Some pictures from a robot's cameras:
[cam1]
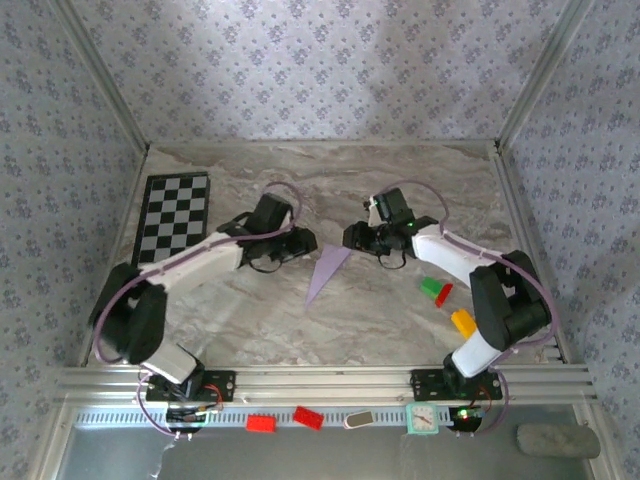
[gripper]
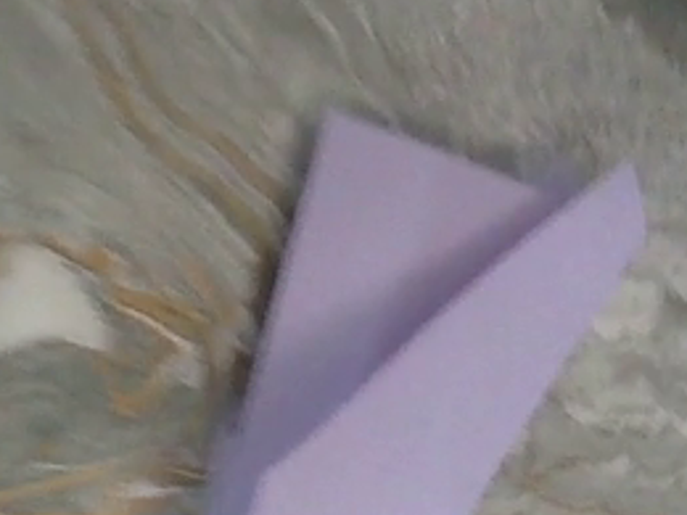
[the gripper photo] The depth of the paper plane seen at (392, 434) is 20.4 centimetres.
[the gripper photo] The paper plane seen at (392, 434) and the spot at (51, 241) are 7.4 centimetres apart.
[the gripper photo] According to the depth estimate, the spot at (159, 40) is 18.4 centimetres from the camera.
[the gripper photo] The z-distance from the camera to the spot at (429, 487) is 21.0 centimetres.
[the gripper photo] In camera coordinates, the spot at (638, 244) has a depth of 24.1 centimetres.
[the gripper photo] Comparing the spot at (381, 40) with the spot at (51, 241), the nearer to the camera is the spot at (51, 241).
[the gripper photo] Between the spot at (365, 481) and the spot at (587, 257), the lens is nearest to the spot at (365, 481).
